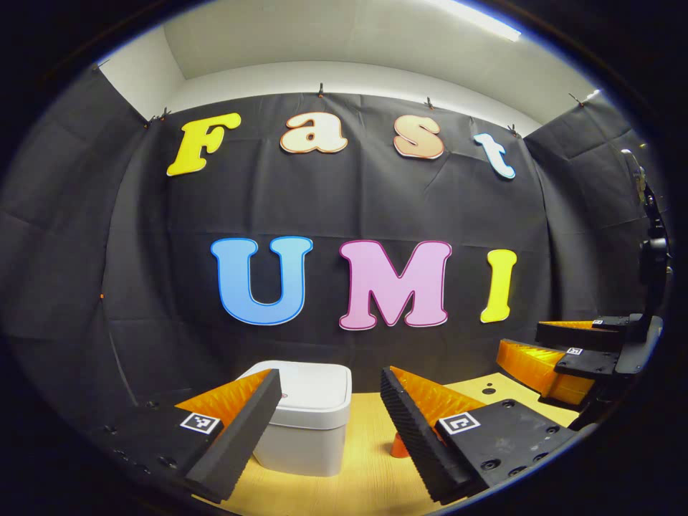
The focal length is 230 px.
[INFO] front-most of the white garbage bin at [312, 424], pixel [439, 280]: The white garbage bin at [312, 424]
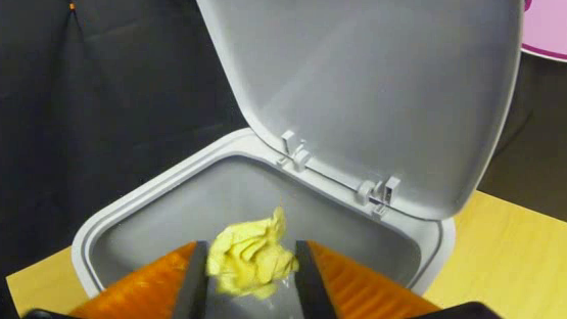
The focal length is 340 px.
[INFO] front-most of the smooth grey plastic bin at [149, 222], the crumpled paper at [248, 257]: The crumpled paper
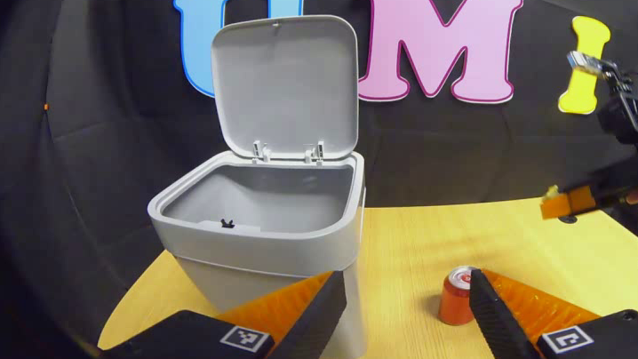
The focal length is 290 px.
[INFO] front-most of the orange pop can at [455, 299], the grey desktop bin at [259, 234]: The grey desktop bin
